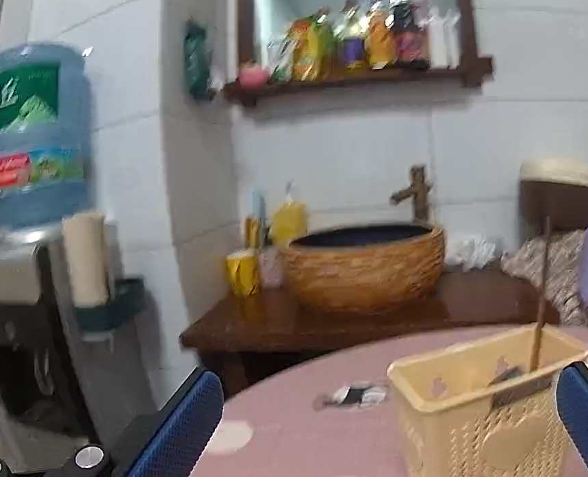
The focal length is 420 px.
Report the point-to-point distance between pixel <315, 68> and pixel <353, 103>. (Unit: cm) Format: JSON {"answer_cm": 15.8}
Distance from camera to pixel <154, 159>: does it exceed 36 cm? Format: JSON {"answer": true}
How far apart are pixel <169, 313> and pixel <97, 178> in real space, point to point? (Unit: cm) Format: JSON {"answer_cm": 36.4}
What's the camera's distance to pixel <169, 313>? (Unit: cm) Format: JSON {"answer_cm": 94.3}
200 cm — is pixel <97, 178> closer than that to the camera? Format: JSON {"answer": true}
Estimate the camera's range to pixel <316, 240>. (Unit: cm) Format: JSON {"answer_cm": 107.5}
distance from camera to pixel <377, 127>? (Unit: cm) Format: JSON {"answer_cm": 114.7}
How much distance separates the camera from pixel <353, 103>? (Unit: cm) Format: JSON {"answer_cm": 115.2}
